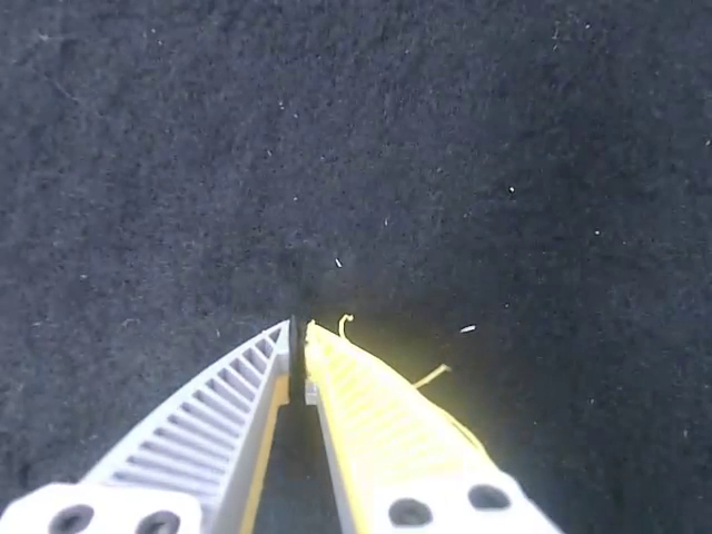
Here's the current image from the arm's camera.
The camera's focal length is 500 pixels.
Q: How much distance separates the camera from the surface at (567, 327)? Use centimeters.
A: about 13.7 cm
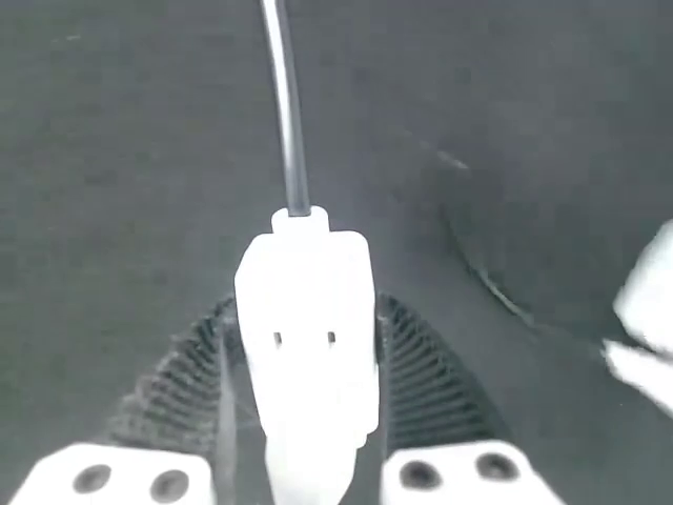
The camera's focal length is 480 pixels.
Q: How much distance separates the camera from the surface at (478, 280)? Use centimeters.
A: about 21.3 cm
